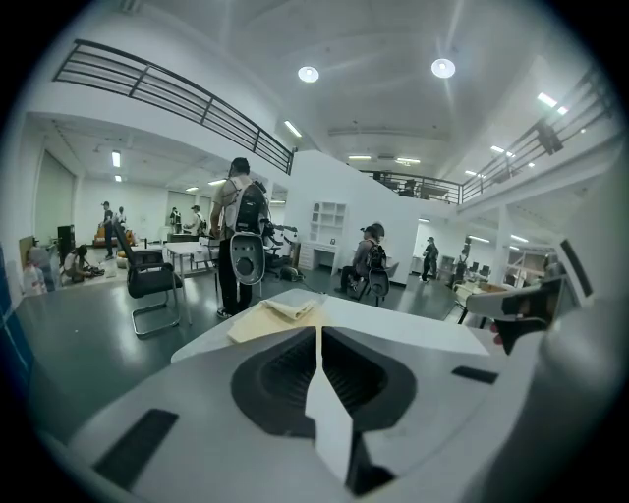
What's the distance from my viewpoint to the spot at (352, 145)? 6.51 m.
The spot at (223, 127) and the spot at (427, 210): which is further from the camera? The spot at (427, 210).
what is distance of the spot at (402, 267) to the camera 3.53 m.
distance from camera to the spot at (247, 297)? 1.55 m.
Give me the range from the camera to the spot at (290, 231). 4.19 m.
